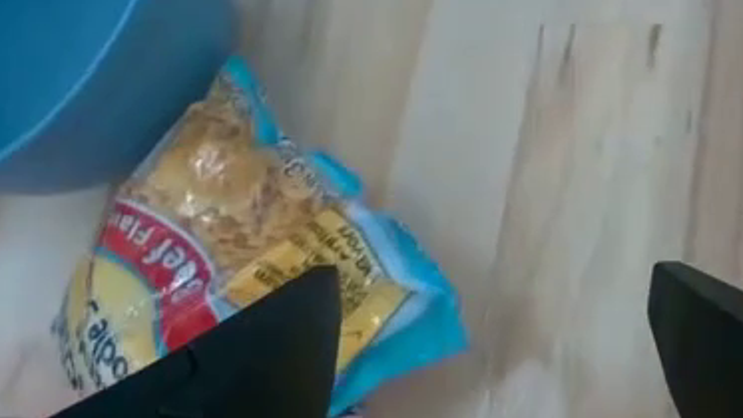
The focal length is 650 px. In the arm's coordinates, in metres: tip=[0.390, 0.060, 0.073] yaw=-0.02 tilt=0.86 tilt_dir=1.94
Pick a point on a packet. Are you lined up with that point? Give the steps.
Packet: at (236, 211)
Going straight down, the gripper lands at: (602, 361)
Error right in the image ≈ -0.089 m
Error up in the image ≈ 0.039 m
Image right, in the arm's axes = (cos(yaw), sin(yaw)) = (cos(-0.02), sin(-0.02)) = (1.000, -0.020)
Image up, in the arm's axes = (-sin(yaw), cos(yaw)) = (0.020, 1.000)
Move = error right × image right + error up × image up = -0.089 × (1.000, -0.020) + 0.039 × (0.020, 1.000) = (-0.088, 0.041) m
New position = tip + move = (0.390, 0.060) + (-0.088, 0.041) = (0.302, 0.101) m
Length of the move = √((-0.088)² + 0.041²) = 0.097 m
Lined up (within 0.02 m)? 0.097 ≥ 0.02, so no
